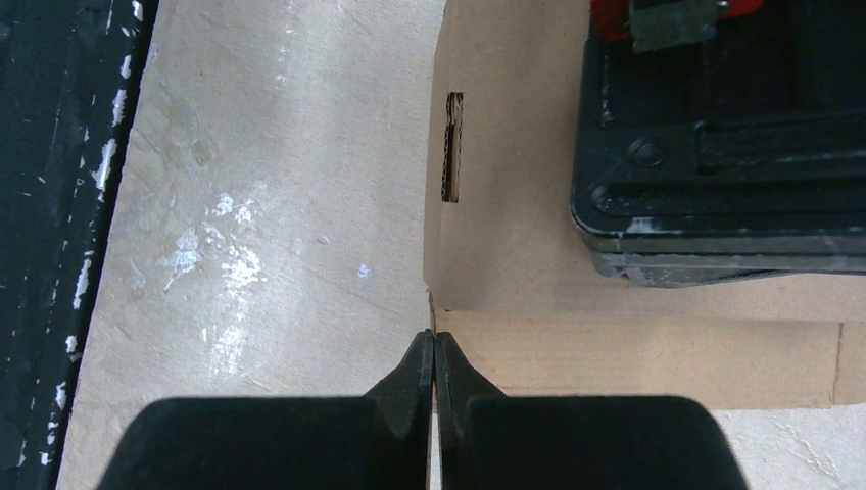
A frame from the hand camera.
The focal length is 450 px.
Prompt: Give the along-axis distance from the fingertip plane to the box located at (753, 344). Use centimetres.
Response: 1.1 cm.

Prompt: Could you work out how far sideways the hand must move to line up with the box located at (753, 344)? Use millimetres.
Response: Right by 128 mm.

